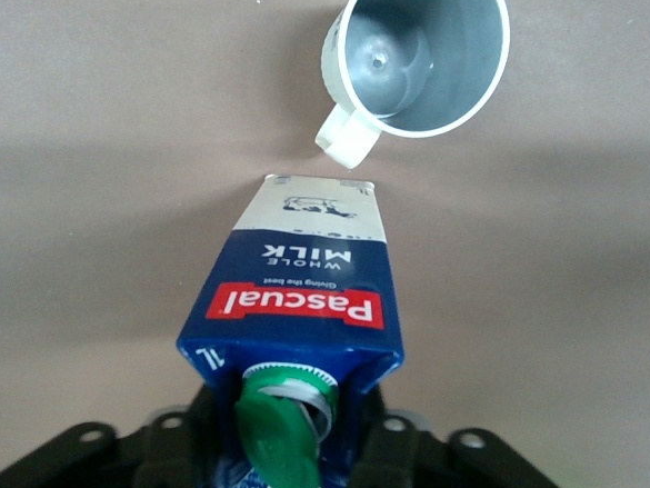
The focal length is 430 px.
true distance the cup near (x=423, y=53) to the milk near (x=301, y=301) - 0.216 m
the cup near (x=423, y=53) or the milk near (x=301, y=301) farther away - The cup
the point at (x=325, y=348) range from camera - 0.119 m
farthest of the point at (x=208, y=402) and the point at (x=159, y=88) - The point at (x=159, y=88)
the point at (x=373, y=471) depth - 0.090 m
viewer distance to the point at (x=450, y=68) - 0.254 m
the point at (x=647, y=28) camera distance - 0.301 m
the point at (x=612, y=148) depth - 0.326 m
